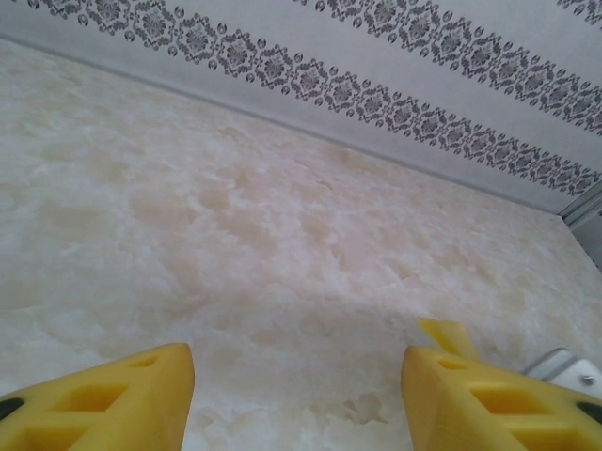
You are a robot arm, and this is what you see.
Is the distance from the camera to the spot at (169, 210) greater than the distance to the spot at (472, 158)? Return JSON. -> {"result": false}
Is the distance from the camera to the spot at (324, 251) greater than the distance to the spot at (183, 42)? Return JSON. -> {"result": false}
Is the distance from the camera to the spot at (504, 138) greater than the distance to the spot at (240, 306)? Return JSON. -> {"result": true}
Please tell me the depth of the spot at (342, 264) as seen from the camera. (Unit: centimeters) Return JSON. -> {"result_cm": 45.4}
